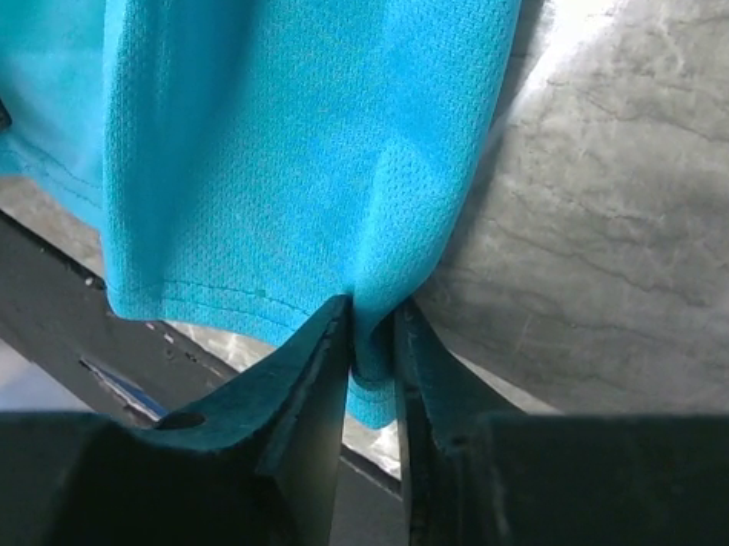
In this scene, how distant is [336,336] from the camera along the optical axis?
13.0 centimetres

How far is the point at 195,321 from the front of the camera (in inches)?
7.16

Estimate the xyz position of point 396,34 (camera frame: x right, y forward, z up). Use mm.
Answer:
(6, 106, 43)

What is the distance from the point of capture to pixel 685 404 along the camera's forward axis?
11.6 cm

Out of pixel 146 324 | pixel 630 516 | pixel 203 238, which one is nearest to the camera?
pixel 630 516

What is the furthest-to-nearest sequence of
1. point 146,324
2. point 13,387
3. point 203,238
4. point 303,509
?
point 13,387
point 146,324
point 203,238
point 303,509

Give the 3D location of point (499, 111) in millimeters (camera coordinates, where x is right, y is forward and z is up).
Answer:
(24, 106, 29)

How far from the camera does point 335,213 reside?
14.2 cm

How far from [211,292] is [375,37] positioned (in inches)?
3.64

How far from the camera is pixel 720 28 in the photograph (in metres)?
0.078

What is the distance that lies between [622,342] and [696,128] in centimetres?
4.6

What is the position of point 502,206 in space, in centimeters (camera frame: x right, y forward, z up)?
(2.7, 11.7, 1.3)

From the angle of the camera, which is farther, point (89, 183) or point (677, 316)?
point (89, 183)

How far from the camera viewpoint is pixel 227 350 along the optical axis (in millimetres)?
224

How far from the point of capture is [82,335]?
30.6cm

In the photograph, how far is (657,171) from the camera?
0.310 feet

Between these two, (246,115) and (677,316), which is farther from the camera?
(246,115)

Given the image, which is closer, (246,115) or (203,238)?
(246,115)

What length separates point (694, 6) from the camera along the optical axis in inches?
3.10

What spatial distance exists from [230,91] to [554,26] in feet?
0.249

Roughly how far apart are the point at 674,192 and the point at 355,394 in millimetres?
96

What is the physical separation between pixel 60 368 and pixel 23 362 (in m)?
0.070

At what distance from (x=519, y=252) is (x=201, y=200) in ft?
0.275
